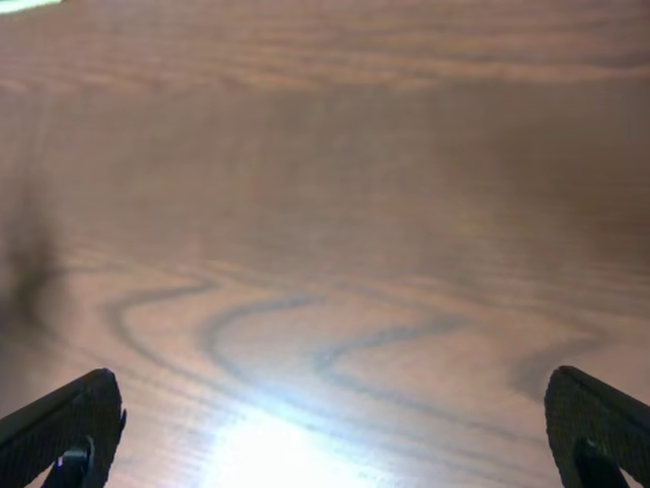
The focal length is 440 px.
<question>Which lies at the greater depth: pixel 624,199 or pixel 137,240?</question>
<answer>pixel 137,240</answer>
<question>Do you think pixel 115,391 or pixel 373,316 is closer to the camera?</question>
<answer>pixel 115,391</answer>
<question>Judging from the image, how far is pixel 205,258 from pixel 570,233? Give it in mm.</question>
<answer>275 mm</answer>
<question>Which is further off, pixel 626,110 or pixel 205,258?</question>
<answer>pixel 205,258</answer>
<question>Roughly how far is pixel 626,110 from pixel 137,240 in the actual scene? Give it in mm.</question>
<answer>396 mm</answer>
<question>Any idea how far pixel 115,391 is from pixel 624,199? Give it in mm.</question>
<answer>316 mm</answer>
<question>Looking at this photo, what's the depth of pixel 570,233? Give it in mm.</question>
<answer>292 mm</answer>
